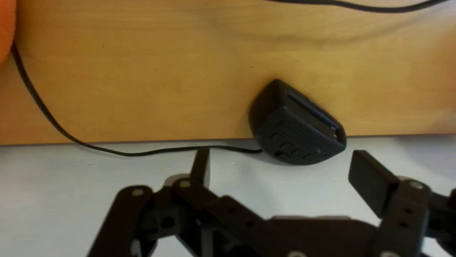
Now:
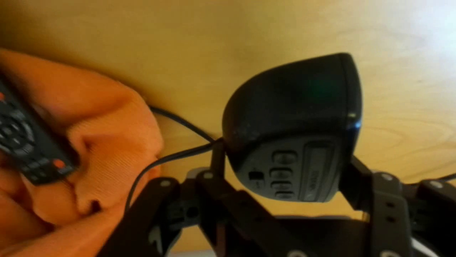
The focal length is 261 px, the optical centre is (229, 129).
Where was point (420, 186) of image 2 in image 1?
on the gripper
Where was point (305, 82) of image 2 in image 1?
moved
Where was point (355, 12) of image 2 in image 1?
out of view
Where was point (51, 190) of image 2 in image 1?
out of view
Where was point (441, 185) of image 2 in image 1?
on the gripper
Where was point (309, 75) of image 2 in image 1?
moved
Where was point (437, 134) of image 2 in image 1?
out of view
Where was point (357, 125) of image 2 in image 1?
moved
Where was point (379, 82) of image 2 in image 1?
out of view
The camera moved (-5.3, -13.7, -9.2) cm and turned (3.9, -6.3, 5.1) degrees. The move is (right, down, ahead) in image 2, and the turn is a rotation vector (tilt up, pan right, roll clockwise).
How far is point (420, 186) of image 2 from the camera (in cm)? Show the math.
Same point in image 1: it moves with the camera, so can't triangulate
Depth ≈ 11.5 cm
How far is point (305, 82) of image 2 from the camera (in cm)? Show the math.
Same point in image 1: it moved, so can't triangulate
Depth ≈ 11.5 cm
